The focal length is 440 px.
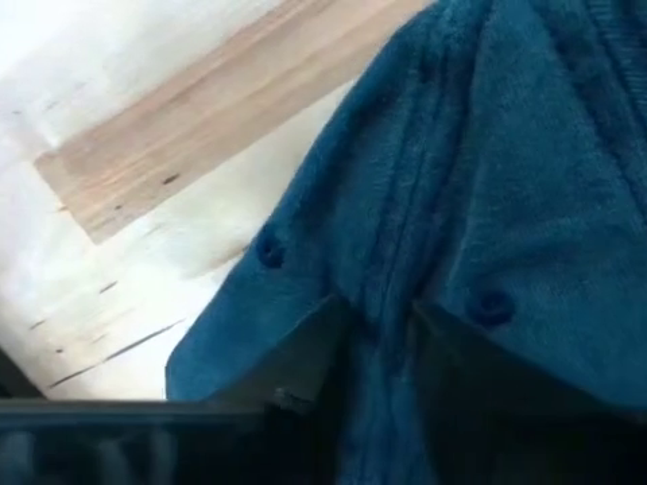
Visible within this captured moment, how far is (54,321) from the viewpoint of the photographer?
12.9 cm

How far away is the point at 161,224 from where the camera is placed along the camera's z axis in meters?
0.113

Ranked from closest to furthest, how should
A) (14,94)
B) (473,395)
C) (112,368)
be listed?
(473,395) → (14,94) → (112,368)

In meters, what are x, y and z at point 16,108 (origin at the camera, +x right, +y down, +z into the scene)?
(-0.076, -0.033, 0.110)

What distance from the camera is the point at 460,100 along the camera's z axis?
88 millimetres

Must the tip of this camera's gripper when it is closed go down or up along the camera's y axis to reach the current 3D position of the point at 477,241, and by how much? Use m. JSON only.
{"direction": "up", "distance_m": 0.020}

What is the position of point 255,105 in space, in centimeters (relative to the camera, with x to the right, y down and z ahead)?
(-1.5, -3.1, 10.0)

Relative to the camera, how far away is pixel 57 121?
0.109m

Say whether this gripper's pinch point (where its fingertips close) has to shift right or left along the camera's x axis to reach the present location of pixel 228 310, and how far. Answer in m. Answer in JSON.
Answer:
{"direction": "left", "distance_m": 0.037}

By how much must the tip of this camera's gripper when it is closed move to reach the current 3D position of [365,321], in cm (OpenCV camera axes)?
(-0.4, -0.2, -0.8)

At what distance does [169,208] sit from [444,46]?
2.92 inches

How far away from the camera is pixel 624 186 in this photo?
0.084 metres

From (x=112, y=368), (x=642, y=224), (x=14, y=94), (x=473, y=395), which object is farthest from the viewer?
(x=112, y=368)

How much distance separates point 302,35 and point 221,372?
81 millimetres

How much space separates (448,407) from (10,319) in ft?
0.418

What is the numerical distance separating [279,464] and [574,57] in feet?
0.283

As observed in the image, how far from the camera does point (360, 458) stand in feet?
0.330

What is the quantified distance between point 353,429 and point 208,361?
4.0 centimetres

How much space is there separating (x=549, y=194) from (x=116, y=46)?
0.100 metres

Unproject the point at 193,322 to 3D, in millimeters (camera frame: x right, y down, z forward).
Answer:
(-36, 22, 121)

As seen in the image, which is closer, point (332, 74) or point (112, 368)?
point (332, 74)

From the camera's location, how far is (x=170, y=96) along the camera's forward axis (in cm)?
10.2

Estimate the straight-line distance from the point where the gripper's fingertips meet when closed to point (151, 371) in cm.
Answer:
7.0

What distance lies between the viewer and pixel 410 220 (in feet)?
0.313

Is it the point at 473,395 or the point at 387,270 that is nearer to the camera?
the point at 473,395

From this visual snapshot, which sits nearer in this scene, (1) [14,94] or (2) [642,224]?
(2) [642,224]

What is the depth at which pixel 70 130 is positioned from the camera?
109mm
